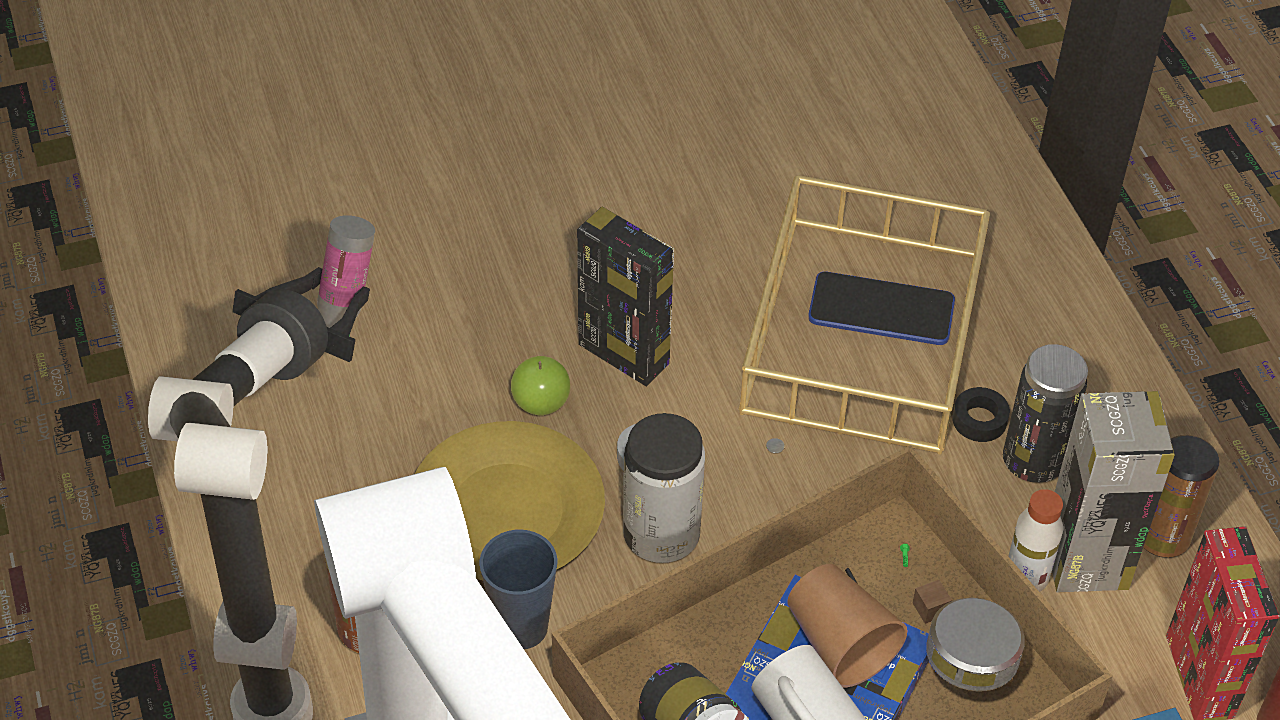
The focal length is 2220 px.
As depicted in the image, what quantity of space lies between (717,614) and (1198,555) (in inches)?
17.46

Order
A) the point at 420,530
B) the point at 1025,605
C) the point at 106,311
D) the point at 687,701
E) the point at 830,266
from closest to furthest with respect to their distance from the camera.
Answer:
the point at 420,530
the point at 687,701
the point at 1025,605
the point at 830,266
the point at 106,311

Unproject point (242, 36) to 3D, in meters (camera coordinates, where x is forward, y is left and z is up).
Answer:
(2.579, 0.461, 0.376)

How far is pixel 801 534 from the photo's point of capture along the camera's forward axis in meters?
2.118

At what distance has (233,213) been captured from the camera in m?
2.405

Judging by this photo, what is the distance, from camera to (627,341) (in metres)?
2.229

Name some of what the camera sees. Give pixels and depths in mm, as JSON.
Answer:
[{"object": "box", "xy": [1221, 624], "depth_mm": 1930}, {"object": "cup", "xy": [845, 624], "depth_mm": 1957}]

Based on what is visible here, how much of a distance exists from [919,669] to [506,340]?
1.861ft

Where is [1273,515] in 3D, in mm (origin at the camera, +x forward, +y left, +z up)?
(3334, -951, -233)

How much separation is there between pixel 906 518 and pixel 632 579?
0.276 m

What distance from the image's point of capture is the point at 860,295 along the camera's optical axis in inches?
91.85

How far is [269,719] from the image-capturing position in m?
1.975

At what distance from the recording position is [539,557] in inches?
79.96

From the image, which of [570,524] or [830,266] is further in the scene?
[830,266]

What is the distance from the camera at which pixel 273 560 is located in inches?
83.59

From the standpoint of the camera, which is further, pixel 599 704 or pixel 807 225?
pixel 807 225

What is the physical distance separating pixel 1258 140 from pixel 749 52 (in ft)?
5.146

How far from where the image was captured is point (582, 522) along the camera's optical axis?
84.23 inches
